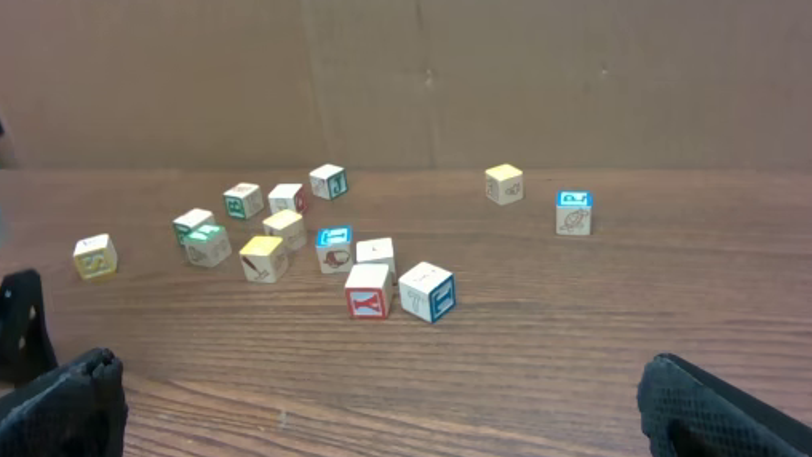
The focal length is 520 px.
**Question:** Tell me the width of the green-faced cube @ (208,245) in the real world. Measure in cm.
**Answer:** Maybe 4.1 cm.

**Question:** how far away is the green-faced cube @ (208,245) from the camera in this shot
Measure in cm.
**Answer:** About 49.6 cm.

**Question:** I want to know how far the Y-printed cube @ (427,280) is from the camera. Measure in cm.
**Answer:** Close to 38.7 cm.

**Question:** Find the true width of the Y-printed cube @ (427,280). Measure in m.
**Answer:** Roughly 0.041 m.

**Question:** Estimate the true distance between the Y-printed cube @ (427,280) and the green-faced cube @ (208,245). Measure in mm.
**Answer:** That's roughly 230 mm.

